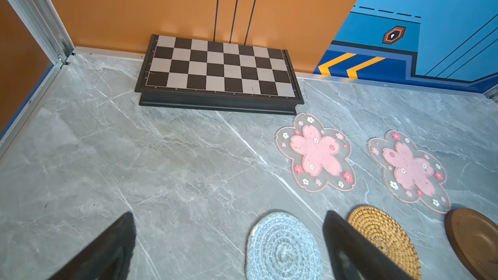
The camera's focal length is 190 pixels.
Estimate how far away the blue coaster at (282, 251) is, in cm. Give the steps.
Actual span ~ 10.6 cm
Opposite edges: (246, 249), (319, 249)
Apparent span = 319 - 246 = 73 px
Distance from the camera = focal length * actual span / apparent span = 190 * 10.6 / 73 = 27.6 cm
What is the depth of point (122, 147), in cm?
31.6
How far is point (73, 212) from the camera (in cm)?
25.8
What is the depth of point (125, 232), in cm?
8.6
